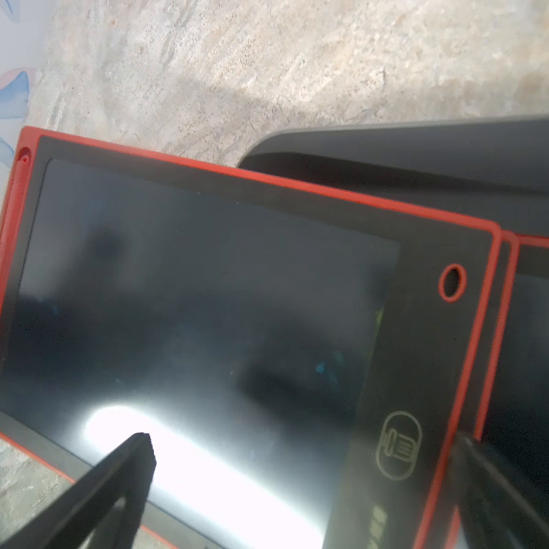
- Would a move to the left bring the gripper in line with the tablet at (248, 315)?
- Yes
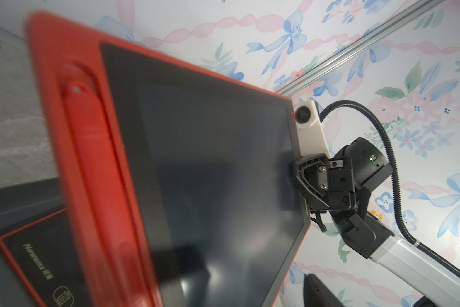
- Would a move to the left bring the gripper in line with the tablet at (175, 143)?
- Yes
